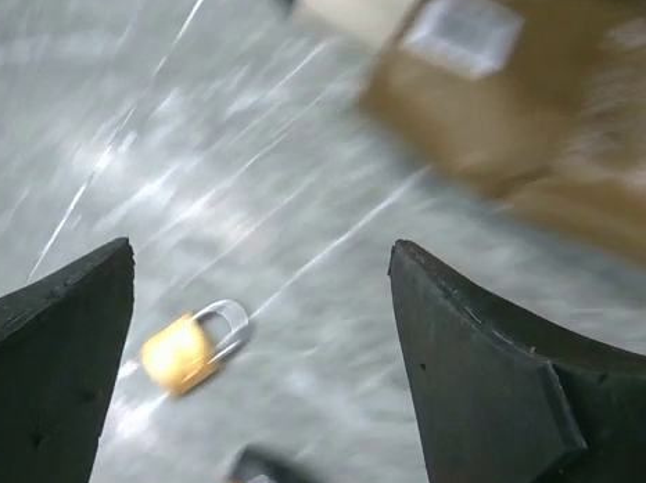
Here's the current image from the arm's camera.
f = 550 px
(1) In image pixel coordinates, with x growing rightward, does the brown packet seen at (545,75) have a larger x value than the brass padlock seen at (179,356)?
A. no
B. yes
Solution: B
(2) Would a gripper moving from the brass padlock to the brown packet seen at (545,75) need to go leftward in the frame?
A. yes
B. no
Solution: B
